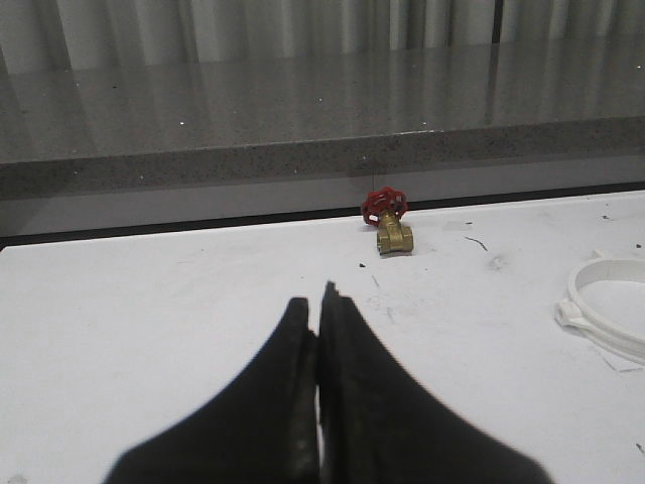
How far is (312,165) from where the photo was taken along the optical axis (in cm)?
55.6

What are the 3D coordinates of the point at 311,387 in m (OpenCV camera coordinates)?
(-0.002, 0.031, 0.093)

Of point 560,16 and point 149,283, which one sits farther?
point 560,16

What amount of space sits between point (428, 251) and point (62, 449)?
1.149 ft

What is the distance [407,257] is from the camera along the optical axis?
494 millimetres

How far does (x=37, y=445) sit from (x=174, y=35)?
3.105 feet

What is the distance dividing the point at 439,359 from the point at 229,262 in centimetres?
23.5

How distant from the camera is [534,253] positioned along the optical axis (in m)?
0.490

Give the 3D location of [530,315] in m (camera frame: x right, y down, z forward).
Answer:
(0.169, 0.078, 0.405)

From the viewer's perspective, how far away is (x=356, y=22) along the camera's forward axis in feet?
3.555

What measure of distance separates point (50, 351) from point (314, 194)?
1.000 ft

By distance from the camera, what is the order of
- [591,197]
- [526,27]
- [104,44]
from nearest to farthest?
[591,197] → [104,44] → [526,27]

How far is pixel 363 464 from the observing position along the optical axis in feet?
0.209

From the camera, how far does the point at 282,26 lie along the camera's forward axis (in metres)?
1.068

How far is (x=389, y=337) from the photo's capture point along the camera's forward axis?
38.9cm

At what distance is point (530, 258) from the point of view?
48.3cm

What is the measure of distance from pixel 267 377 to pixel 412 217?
1.662 ft

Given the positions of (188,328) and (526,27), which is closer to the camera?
(188,328)

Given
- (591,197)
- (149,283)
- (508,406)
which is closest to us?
(508,406)

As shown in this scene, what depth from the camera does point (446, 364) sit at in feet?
1.176

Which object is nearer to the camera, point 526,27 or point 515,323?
point 515,323

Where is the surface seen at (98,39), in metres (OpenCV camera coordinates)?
(-0.476, -0.380, 1.054)

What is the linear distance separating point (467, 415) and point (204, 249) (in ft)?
1.043
